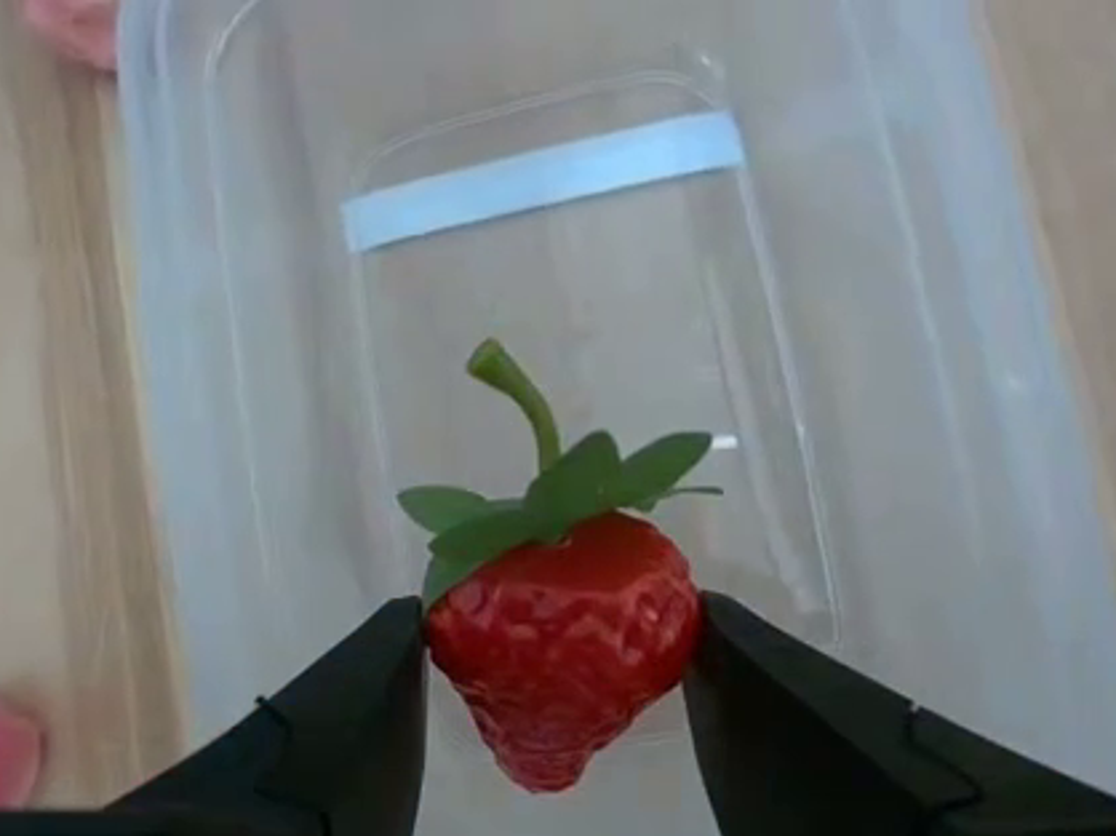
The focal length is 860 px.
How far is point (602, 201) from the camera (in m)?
0.175
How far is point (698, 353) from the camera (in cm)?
16.8
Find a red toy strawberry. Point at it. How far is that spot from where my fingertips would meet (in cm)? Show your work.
Where the fingertips would meet: pixel (554, 632), depth ≈ 10.9 cm
Red toy strawberry: pixel (559, 583), depth ≈ 9.2 cm
Forward = object depth − fingertip depth = 9.2 − 10.9 = -1.7 cm
Right of the fingertips ≈ -0.1 cm
Down from the fingertips ≈ -0.8 cm
Distance = √(forward² + right² + down²) = √((-1.7)² + (-0.1)² + (-0.8)²) = 1.9 cm
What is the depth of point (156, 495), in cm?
18.8
